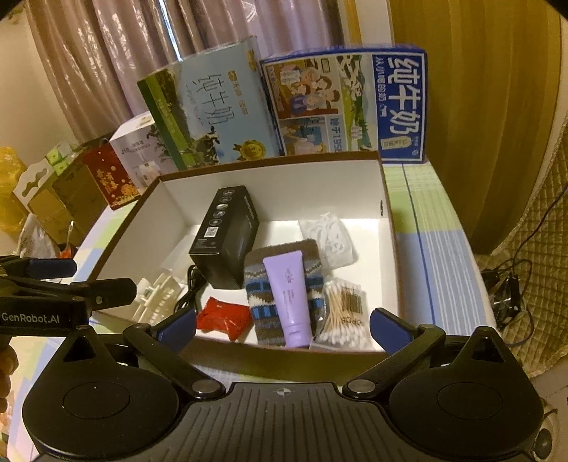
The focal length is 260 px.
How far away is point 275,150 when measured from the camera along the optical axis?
47.5 centimetres

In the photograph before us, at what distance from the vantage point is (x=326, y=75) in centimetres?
37.2

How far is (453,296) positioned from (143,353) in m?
0.33

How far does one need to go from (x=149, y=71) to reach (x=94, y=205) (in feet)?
2.58

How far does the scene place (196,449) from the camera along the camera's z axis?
36 millimetres

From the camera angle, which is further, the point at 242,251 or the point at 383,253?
the point at 242,251

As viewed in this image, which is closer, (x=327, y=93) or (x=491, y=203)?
(x=327, y=93)

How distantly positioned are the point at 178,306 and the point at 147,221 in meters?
0.14

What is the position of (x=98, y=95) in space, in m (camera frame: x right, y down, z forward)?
(-1.159, -0.940, 1.164)

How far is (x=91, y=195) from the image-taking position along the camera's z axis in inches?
42.62

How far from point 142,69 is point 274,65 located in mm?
1238

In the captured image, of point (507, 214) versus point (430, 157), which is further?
point (507, 214)

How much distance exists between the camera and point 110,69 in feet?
3.36

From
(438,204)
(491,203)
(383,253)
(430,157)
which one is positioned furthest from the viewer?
(491,203)

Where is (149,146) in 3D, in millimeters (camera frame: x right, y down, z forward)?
(-270, -199, 461)

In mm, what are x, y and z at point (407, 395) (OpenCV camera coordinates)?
(29, 35, 50)

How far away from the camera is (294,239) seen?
0.40 metres

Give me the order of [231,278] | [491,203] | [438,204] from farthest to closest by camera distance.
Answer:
[491,203] > [438,204] > [231,278]

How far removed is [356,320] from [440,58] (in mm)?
529

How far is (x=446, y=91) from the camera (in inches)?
16.60

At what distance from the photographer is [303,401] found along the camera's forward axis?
5.2 cm

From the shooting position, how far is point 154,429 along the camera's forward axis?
3.9cm

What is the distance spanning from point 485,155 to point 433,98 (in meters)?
0.23
